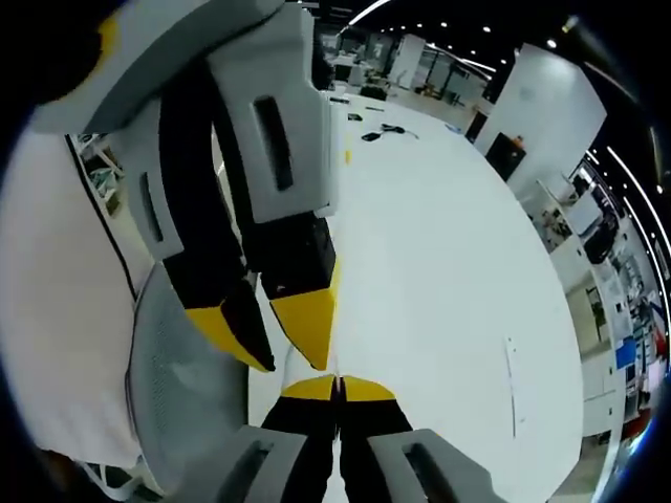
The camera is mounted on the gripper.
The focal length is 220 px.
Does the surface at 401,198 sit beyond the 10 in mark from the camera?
Yes
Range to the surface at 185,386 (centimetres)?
21.2 cm
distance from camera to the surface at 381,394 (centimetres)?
7.7 cm
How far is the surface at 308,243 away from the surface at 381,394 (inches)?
2.5 in
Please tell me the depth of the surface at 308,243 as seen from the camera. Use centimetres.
6.2 cm
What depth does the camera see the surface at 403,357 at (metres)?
0.367 m
